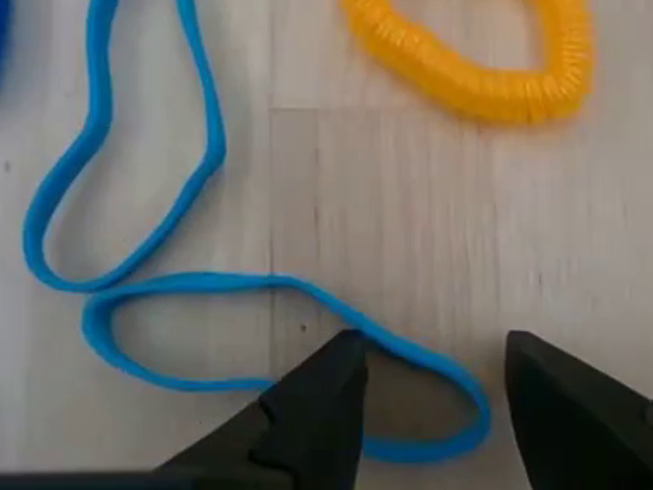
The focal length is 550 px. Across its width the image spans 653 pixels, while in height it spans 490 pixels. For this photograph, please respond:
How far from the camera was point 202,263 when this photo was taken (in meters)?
0.10

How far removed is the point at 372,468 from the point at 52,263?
0.07 m

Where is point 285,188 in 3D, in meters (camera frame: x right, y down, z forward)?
(-0.007, -0.010, 0.105)

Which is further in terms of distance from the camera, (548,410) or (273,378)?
(273,378)

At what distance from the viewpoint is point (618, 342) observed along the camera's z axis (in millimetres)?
97

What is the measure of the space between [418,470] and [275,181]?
59mm

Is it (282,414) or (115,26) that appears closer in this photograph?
(282,414)

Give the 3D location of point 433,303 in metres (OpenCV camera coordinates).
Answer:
(0.020, 0.011, 0.101)

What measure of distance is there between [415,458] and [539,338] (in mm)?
31

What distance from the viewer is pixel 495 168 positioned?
10.3 cm

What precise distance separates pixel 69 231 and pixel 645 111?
11.1 centimetres

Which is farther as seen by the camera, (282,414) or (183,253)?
(183,253)

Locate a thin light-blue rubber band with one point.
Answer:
(125,282)

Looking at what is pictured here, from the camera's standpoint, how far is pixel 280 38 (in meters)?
0.11

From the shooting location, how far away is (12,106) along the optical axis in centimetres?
11.1

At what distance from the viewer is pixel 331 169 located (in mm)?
105

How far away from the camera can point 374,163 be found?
4.12 inches

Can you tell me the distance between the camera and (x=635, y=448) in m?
0.06
